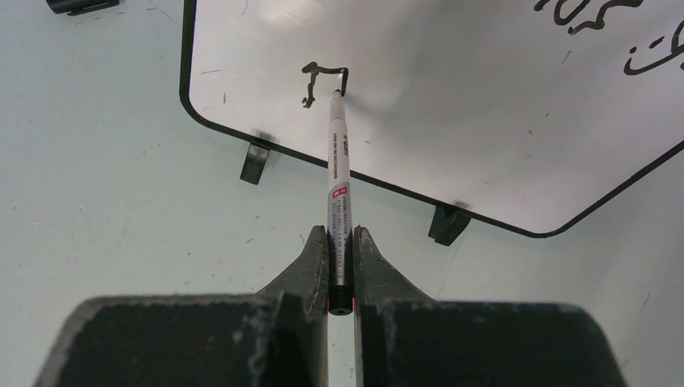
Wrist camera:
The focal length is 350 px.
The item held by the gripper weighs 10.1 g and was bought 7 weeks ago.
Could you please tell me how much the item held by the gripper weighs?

10.1 g

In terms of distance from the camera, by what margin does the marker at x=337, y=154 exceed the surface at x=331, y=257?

0.06 metres farther.

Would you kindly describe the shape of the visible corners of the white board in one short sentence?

The visible corners of the board are rounded.

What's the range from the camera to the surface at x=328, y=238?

It's 0.12 metres away.

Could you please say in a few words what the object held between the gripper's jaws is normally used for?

Writing or drawing

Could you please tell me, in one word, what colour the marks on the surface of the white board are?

Black

